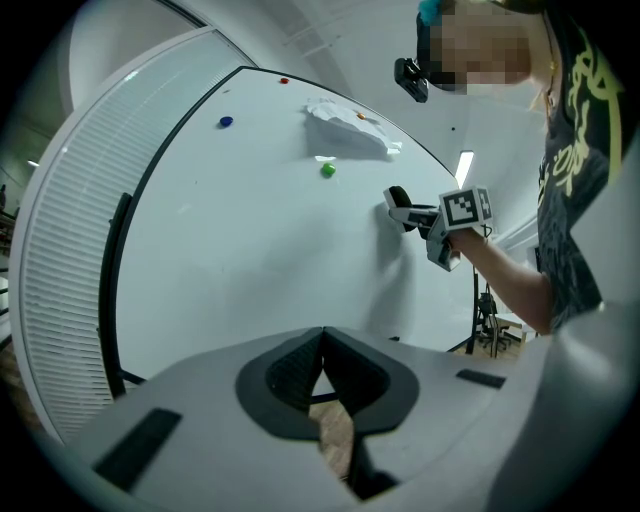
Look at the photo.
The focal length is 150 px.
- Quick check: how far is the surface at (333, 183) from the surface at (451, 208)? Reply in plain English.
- Between the surface at (333, 183) and the surface at (451, 208), the distance is 0.229 m.
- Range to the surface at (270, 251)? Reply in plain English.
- The camera is separated from the surface at (270, 251) by 0.227 m.
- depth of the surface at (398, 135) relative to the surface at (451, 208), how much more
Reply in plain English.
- From the camera, the surface at (398, 135) is more distant than the surface at (451, 208) by 0.258 m.
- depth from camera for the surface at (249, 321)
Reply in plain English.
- The distance between the lens and the surface at (249, 321) is 0.197 m.
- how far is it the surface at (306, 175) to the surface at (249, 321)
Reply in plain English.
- As the crow flies, the surface at (306, 175) to the surface at (249, 321) is 0.275 m.
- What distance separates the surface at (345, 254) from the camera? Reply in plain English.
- The surface at (345, 254) appears at a camera distance of 0.274 m.
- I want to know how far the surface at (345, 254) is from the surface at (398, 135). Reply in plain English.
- The surface at (345, 254) and the surface at (398, 135) sit about 0.571 m from each other.
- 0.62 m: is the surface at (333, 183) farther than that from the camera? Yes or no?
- No
